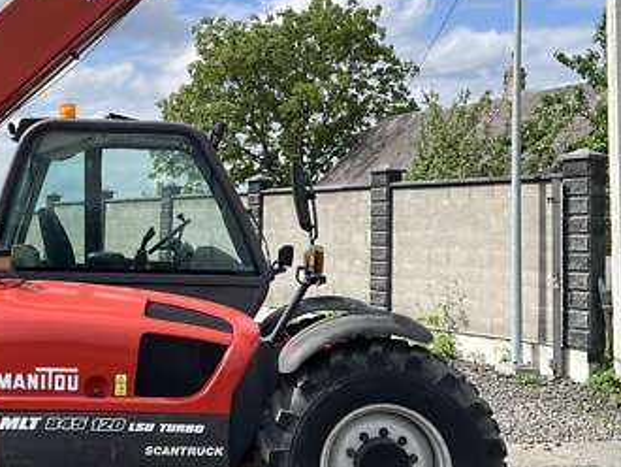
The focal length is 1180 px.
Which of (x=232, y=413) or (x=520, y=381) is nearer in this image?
(x=232, y=413)

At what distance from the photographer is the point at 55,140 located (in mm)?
6012

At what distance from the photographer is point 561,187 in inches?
500

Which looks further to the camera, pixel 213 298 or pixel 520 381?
pixel 520 381

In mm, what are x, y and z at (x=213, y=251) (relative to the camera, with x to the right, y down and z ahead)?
(-489, 89, 5962)

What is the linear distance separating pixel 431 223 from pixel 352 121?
27928mm

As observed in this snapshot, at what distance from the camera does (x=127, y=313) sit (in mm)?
5328

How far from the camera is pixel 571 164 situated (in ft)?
41.3

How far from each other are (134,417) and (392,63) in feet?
126

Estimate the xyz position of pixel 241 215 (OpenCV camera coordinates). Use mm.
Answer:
(-347, -91, 5964)

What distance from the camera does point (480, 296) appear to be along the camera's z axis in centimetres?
1395

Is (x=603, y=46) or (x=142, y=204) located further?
(x=603, y=46)

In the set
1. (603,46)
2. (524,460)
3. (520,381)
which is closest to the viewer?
(524,460)

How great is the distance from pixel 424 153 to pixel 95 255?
85.9ft

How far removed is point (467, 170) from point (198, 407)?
81.5 ft

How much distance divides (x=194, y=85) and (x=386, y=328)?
37040 millimetres

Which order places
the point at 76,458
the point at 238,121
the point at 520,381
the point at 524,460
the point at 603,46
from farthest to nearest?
the point at 238,121 → the point at 603,46 → the point at 520,381 → the point at 524,460 → the point at 76,458

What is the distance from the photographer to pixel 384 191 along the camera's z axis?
1576 cm

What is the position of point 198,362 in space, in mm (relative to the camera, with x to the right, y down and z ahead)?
(-506, 577, 5351)

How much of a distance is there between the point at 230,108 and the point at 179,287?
3564cm

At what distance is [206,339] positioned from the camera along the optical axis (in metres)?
5.37

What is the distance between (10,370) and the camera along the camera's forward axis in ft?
17.0

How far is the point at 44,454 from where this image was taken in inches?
206
